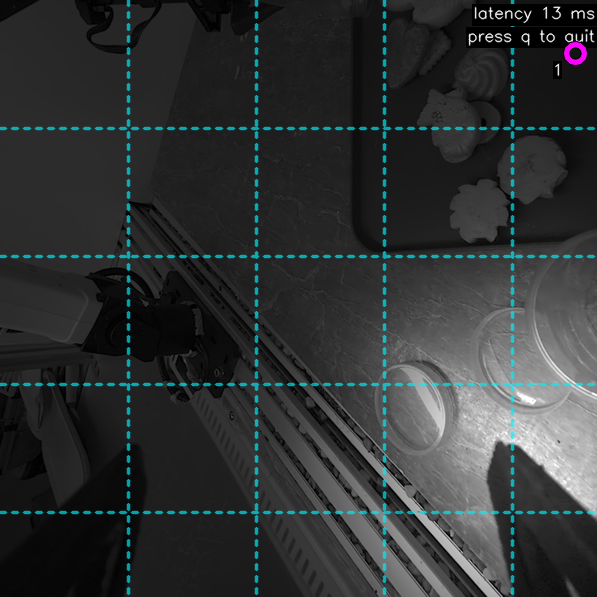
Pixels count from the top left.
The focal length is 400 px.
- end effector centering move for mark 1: 172 mm to the right, then 76 mm up.
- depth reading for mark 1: 268 mm.
